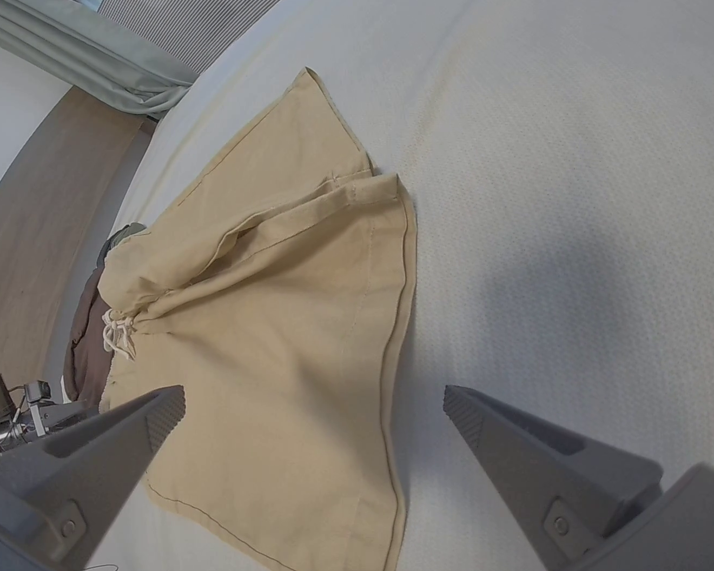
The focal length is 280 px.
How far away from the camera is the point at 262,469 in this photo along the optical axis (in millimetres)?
146

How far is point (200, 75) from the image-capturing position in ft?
2.99

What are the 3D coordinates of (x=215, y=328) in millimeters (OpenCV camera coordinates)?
(-112, 37, 207)

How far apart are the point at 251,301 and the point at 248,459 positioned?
0.343ft

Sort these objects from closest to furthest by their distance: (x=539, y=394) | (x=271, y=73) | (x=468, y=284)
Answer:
(x=539, y=394) < (x=468, y=284) < (x=271, y=73)

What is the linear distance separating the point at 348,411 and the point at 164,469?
8.48 inches

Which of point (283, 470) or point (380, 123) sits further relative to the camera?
point (380, 123)

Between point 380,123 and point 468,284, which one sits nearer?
point 468,284

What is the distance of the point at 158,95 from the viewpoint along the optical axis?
83.2 centimetres

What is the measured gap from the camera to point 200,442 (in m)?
0.18

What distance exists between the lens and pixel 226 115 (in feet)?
1.24

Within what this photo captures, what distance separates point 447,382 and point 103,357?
52.2cm

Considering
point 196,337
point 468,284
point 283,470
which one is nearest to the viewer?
point 468,284

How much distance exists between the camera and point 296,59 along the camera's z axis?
0.29 metres

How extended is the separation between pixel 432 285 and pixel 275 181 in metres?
0.17

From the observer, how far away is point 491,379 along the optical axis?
0.331 ft

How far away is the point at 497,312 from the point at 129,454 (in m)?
0.13

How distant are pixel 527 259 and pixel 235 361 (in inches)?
7.21

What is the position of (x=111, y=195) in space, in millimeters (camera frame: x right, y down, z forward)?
(-948, -330, 795)

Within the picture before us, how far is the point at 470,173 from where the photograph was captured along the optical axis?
126mm

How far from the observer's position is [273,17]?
0.52 m

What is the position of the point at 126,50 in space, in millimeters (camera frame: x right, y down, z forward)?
(-874, -909, 623)

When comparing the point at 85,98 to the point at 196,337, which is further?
the point at 85,98
